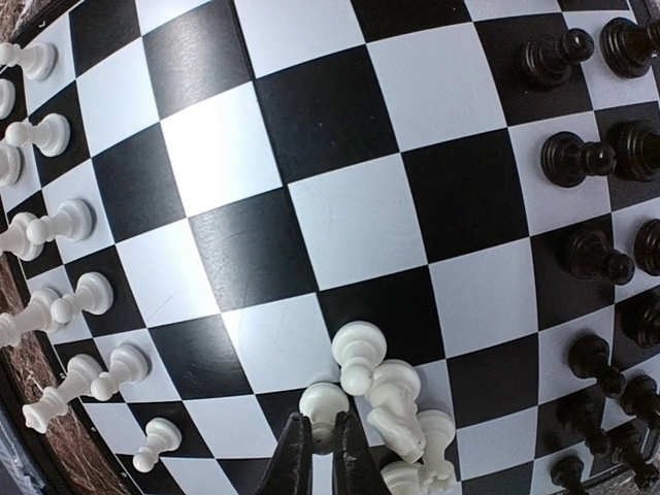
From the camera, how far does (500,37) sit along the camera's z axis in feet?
0.256

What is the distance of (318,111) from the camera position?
9.0 centimetres

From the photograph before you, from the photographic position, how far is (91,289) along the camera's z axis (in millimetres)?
105

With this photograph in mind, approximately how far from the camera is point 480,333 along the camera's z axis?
0.098m

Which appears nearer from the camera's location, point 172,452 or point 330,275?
point 330,275

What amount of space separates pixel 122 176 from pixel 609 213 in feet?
0.513

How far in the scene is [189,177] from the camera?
0.324 feet

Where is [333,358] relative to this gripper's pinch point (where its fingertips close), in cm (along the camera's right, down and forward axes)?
(0.4, -1.8, 1.2)

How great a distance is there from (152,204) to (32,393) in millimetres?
182

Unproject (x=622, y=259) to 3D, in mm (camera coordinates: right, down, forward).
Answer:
(76, 3, 67)

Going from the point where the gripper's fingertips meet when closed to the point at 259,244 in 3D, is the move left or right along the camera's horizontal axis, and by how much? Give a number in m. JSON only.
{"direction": "left", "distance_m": 0.018}

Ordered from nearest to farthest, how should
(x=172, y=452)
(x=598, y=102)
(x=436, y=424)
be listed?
1. (x=598, y=102)
2. (x=436, y=424)
3. (x=172, y=452)

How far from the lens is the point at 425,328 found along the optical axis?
100 millimetres

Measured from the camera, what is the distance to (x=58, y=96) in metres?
0.098

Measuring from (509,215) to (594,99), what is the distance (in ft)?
0.154

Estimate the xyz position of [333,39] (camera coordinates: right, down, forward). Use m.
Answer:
(0.004, -0.057, 0.085)

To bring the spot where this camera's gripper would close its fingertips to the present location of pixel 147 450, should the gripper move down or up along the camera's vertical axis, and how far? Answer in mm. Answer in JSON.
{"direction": "down", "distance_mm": 25}

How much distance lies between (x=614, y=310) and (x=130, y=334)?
6.79 inches

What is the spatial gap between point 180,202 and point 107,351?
0.072 meters

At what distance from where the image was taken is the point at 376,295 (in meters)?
0.099

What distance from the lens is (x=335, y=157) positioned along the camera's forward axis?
9.2 centimetres

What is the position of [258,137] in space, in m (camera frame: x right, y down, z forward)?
(-0.017, -0.031, 0.094)

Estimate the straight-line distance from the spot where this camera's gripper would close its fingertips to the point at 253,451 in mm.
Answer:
47

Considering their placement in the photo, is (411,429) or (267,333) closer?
(411,429)

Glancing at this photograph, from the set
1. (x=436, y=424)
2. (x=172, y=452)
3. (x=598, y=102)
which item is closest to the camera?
(x=598, y=102)

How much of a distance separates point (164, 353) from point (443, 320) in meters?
0.095

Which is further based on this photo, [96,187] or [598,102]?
[96,187]
